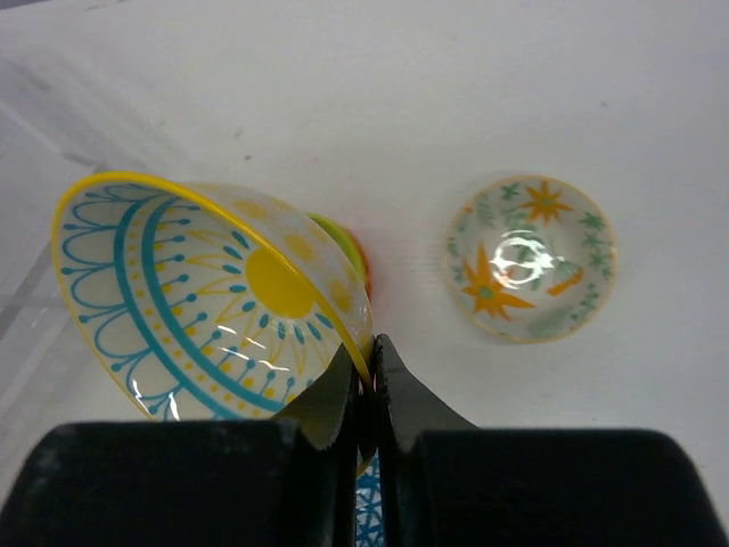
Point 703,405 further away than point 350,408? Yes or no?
yes
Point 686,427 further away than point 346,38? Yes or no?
no
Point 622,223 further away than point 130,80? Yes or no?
no
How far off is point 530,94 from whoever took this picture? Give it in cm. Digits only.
37.9
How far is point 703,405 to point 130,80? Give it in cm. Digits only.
61.0
